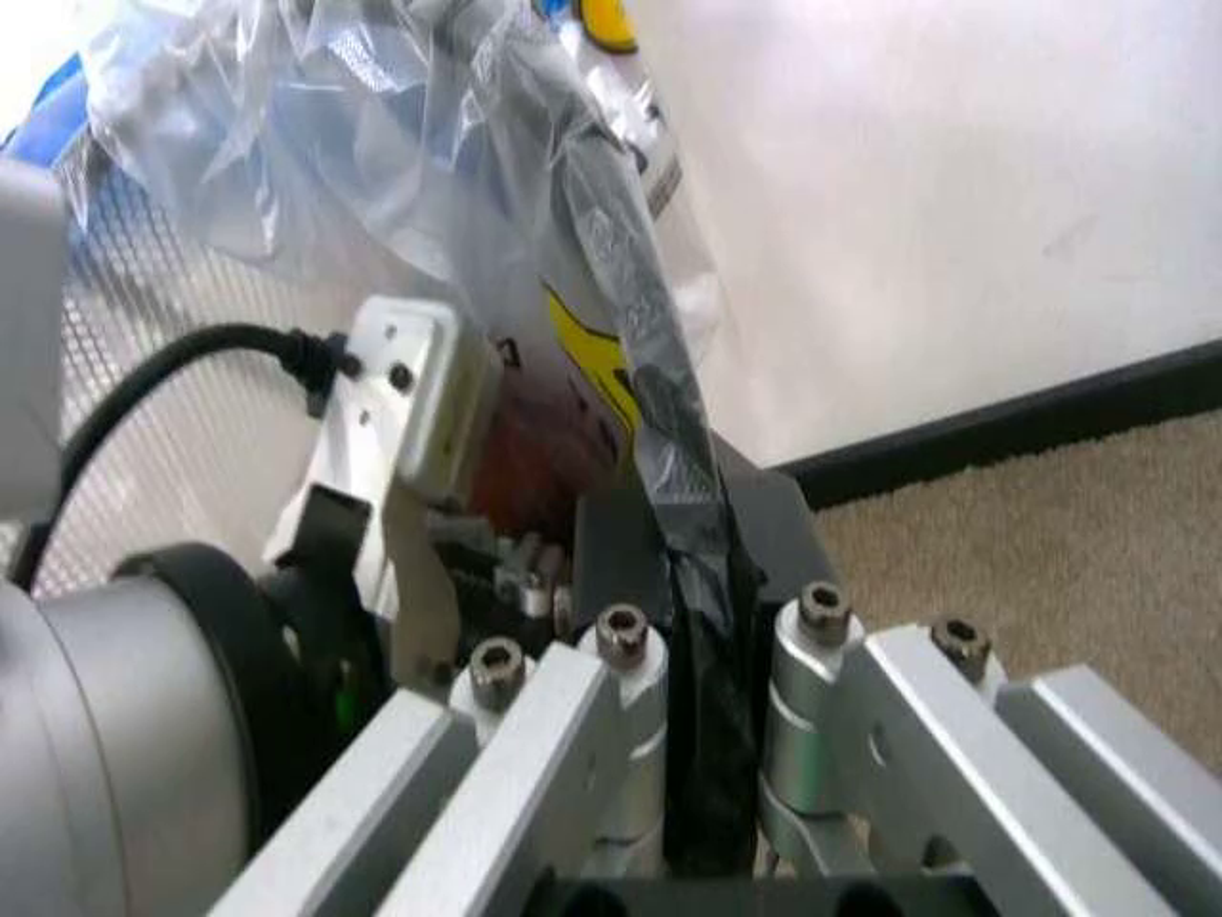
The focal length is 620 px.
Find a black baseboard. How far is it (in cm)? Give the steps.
Pixel: (1177, 383)
Endpoints: (1000, 403), (1013, 455)
Size in pixels = √((1013 - 1000)² + (455 - 403)²) = 54 px
True size ≈ 4.2 cm
Distance = focal length × true size / size in pixels = 620 × 4.2 / 54 = 48.2 cm
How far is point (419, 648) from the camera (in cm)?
16.9
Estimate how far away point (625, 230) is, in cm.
9.4
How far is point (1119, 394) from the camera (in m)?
0.481
